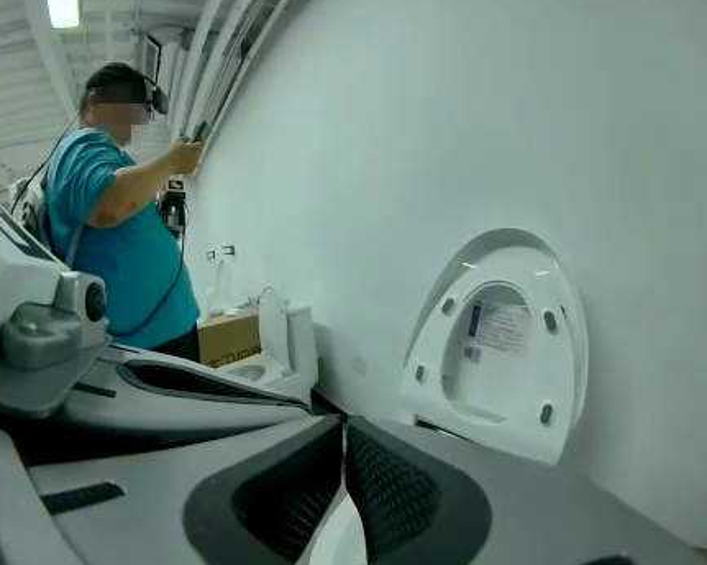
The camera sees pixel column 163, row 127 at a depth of 253.1 cm.
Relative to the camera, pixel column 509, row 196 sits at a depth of 56.4 cm.
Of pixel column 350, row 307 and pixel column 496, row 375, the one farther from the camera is pixel column 350, row 307.
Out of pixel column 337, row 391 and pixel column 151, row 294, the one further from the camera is pixel column 337, row 391.
